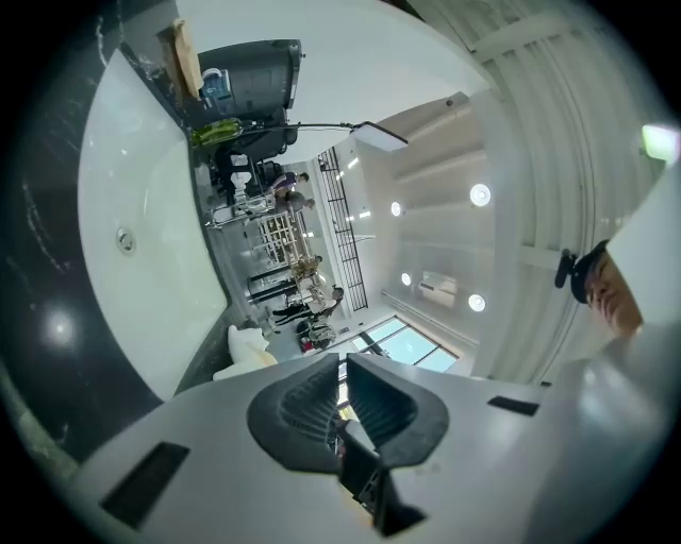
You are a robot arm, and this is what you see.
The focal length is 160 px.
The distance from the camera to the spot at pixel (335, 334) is 588.8 centimeters.
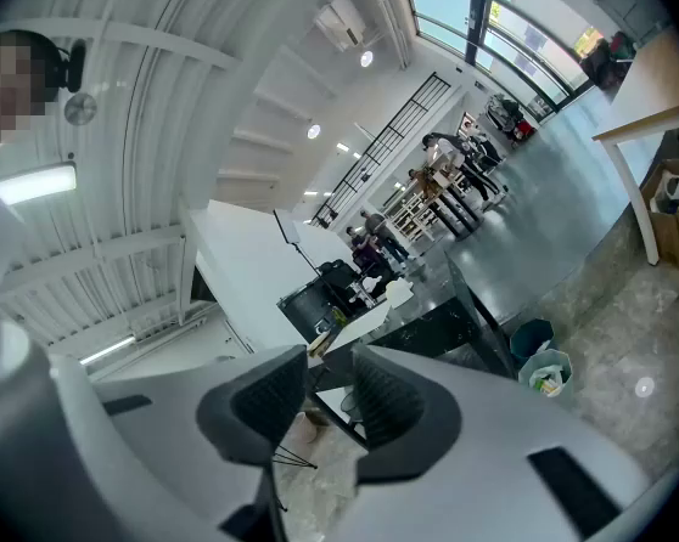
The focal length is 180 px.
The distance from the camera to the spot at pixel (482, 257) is 175.5 centimeters.
